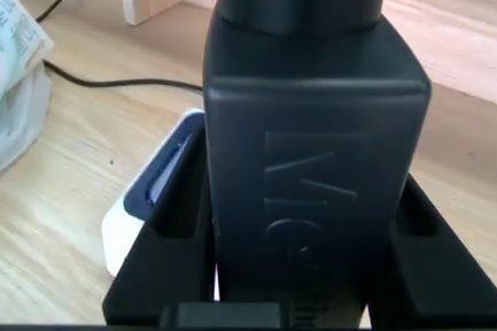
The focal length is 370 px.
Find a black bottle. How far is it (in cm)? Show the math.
Pixel: (317, 85)
Opposite edges: (207, 129), (420, 129)
Size in pixels = 420 − 207 = 213 px
Real size ≈ 3.5 cm
Distance = focal length × real size ÷ size in pixels = 370 × 3.5 ÷ 213 = 6.1 cm
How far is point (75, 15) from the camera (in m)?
0.498
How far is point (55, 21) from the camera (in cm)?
48.2
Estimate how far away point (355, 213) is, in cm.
7.1
